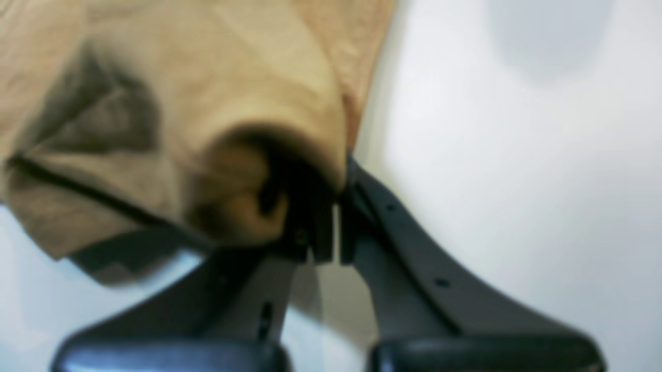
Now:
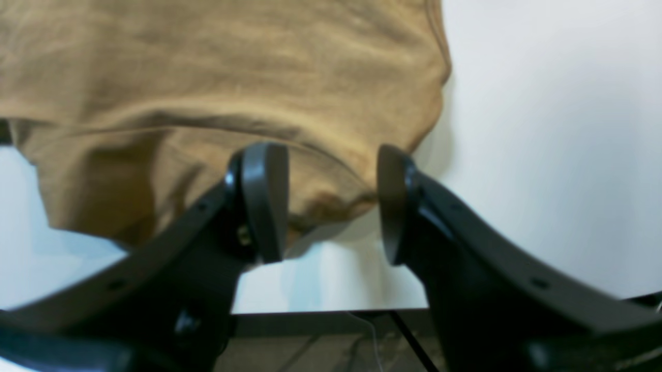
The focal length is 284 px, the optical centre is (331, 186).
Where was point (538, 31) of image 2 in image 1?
[634, 193]
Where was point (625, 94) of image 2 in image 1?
out of view
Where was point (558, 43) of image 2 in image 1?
[661, 207]
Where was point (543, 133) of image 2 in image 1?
[657, 320]
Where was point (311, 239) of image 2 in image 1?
out of view
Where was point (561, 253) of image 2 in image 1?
out of view
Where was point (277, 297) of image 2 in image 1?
out of view
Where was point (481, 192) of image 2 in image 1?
out of view
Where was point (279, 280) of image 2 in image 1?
out of view
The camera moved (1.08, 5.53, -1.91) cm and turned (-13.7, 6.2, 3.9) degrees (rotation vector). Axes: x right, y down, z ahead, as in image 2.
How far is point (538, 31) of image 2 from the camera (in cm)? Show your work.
In image 1: (634, 193)
Lens distortion: small
With the camera's turn undone = (634, 193) rotated by (13.7, -6.2, -3.9) degrees = (580, 108)
Disparity in y = 108 - 31 = 77 px
Pixels from centre = 108 - 186 = -78 px
Depth = (focal length × move down - pixels from centre × move ahead) / disparity = (284 × 5.53 - (-78) × (-1.91)) / 77 = (1570.52 - 148.98) / 77 = 1421.54 / 77 = 18.5 cm
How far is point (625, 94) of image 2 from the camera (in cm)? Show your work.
In image 1: out of view, so can't triangulate
Estimated depth ≈ 19.3 cm
